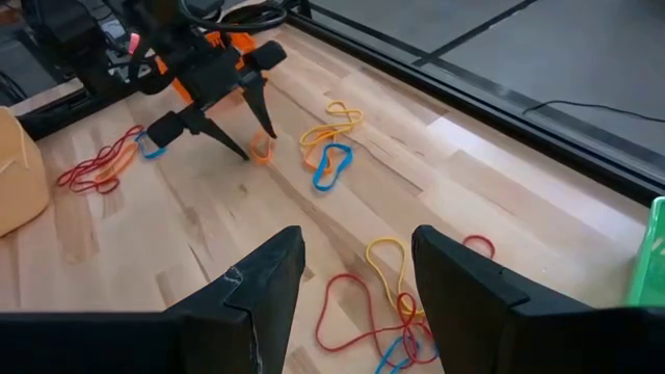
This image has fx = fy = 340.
Left or right: where is the green basket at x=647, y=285 relative to the jaws? Right.
Would the gripper still be short of the green basket after advancing 5 cm in the direction it points? Return a boolean. True
